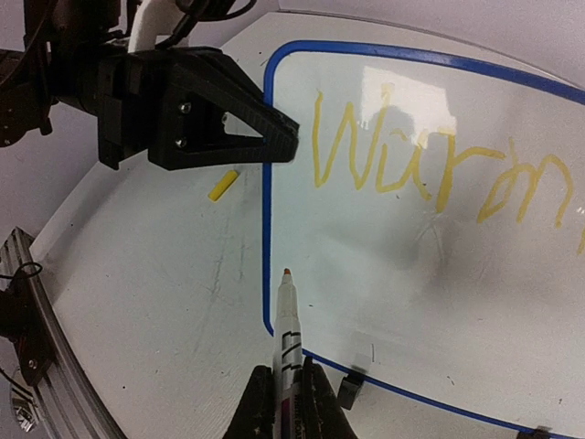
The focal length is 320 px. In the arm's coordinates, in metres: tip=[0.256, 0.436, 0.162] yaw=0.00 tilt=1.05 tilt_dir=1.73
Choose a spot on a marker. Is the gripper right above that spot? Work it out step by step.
Marker: at (287, 361)
Spot straight below the gripper: (338, 387)
Offset right in the picture ~ 0.000 m
Offset up in the picture ~ 0.004 m
Picture right, in the arm's axes = (cos(yaw), sin(yaw)) = (cos(0.00), sin(0.00)) = (1.000, 0.000)
Picture up, in the arm's axes = (-sin(yaw), cos(yaw)) = (0.000, 1.000)
Move = offset right * picture right + offset up * picture up = 0.000 * (1.000, 0.000) + 0.004 * (0.000, 1.000) = (0.000, 0.004) m
Goal = tip + move = (0.256, 0.436) + (0.000, 0.004) = (0.256, 0.440) m
Distance to move = sqrt(0.000**2 + 0.004**2) = 0.004 m
Lined up (within 0.02 m)? 0.004 < 0.02, so yes
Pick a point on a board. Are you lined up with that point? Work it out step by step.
Board: at (423, 219)
Spot straight below the gripper: (338, 387)
Offset right in the picture ~ 0.058 m
Offset up in the picture ~ 0.069 m
Picture right, in the arm's axes = (cos(yaw), sin(yaw)) = (cos(0.00), sin(0.00)) = (1.000, 0.000)
Picture up, in the arm's axes = (-sin(yaw), cos(yaw)) = (0.000, 1.000)
Move = offset right * picture right + offset up * picture up = 0.058 * (1.000, 0.000) + 0.069 * (0.000, 1.000) = (0.058, 0.069) m
Goal = tip + move = (0.256, 0.436) + (0.058, 0.069) = (0.314, 0.505) m
Distance to move = sqrt(0.058**2 + 0.069**2) = 0.090 m
Lined up (within 0.02 m)? 0.090 >= 0.02, so no
